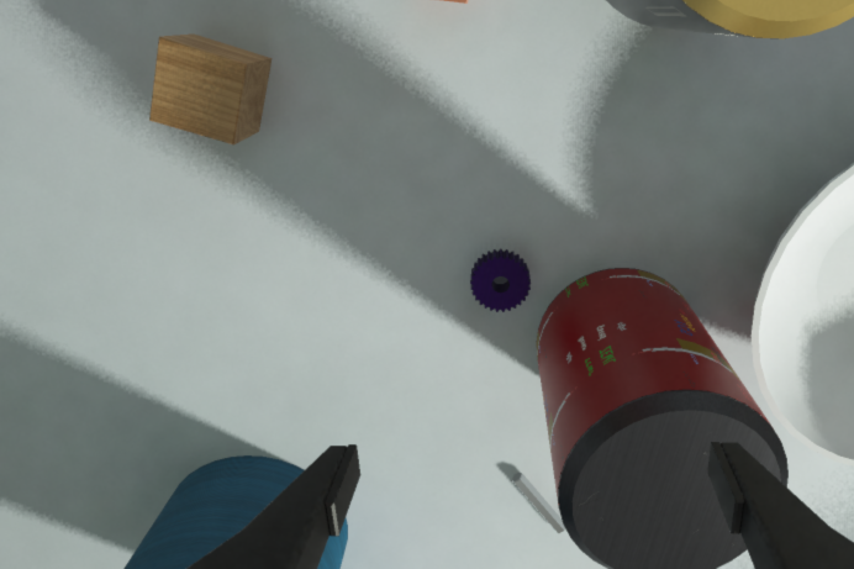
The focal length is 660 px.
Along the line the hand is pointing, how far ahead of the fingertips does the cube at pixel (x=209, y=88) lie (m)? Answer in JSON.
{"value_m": 0.126}
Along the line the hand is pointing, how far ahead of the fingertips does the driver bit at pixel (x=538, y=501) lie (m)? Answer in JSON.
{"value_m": 0.155}
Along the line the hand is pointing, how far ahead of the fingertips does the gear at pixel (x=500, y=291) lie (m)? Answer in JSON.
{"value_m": 0.152}
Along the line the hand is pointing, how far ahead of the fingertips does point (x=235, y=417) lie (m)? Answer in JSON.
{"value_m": 0.153}
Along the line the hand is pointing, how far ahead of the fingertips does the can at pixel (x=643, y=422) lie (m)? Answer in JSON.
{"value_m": 0.053}
